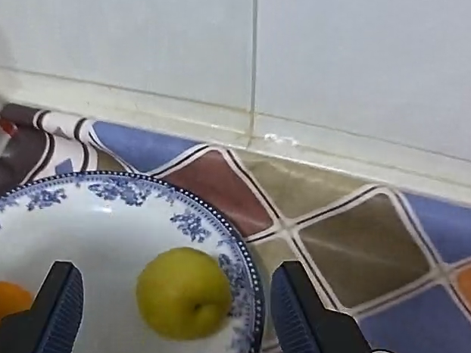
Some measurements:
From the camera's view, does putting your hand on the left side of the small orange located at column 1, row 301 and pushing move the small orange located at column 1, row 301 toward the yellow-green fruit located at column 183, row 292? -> Yes.
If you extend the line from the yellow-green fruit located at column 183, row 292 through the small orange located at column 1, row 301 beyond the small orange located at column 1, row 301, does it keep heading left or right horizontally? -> Left.
